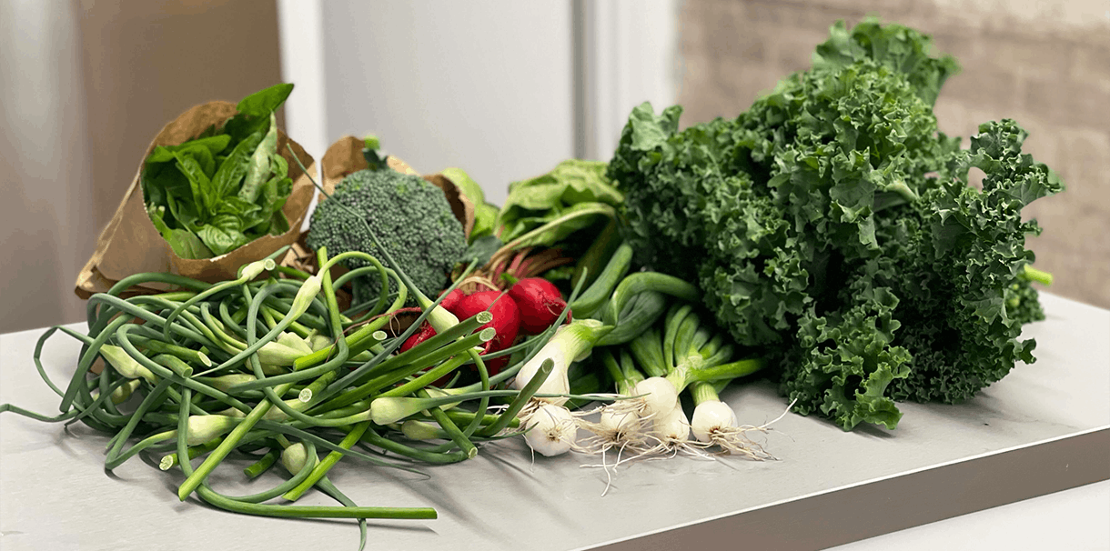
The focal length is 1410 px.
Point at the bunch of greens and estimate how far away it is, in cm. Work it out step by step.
Location: (848, 230)
Opposite edges: (629, 123), (1041, 316)
Size in the image = √((1041 - 629)² + (316 - 123)²) = 455 px
Physical size ≈ 25.5 cm
Distance from the camera = focal length · physical size / size in the image = 1410 · 25.5 / 455 = 79.0 cm
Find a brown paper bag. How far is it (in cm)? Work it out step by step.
Location: (150, 245)
Opposite edges: (76, 281), (307, 155)
Size in the image = √((307 - 76)² + (281 - 155)²) = 263 px
Physical size ≈ 15.3 cm
Distance from the camera = focal length · physical size / size in the image = 1410 · 15.3 / 263 = 82.0 cm
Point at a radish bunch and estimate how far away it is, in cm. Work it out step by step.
Location: (505, 311)
Opposite edges: (401, 346), (565, 302)
Size in the image = √((565 - 401)² + (346 - 302)²) = 170 px
Physical size ≈ 9.7 cm
Distance from the camera = focal length · physical size / size in the image = 1410 · 9.7 / 170 = 80.5 cm
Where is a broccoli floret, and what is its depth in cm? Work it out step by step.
Location: (393, 227)
Opposite edges: (317, 205), (464, 251)
Size in the image = √((464 - 317)² + (251 - 205)²) = 154 px
Physical size ≈ 9.5 cm
Distance from the camera = focal length · physical size / size in the image = 1410 · 9.5 / 154 = 87.0 cm
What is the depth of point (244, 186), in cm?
85.5
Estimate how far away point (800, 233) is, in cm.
78.9
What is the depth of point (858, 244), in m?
0.77
